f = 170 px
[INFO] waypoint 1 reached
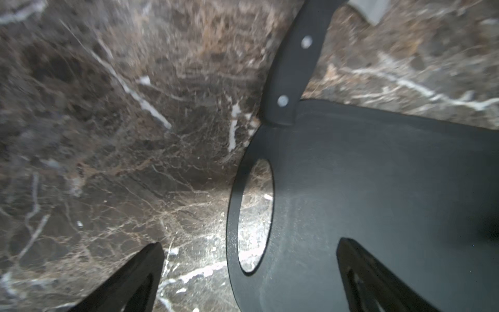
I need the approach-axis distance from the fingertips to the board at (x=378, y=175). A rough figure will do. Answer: Roughly 77 mm ahead of the tips.
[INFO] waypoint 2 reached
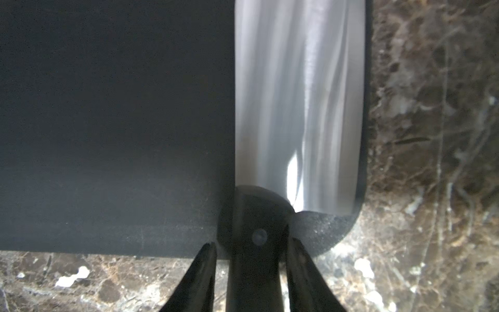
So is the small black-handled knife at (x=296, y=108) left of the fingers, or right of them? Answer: I'd say right.
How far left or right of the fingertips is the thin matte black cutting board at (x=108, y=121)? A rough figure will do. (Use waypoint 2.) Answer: About 87 mm left, I think.
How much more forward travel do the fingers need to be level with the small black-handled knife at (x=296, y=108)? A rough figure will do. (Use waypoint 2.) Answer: Roughly 33 mm.
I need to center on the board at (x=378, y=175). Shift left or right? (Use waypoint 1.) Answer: Pretty sure it's right.
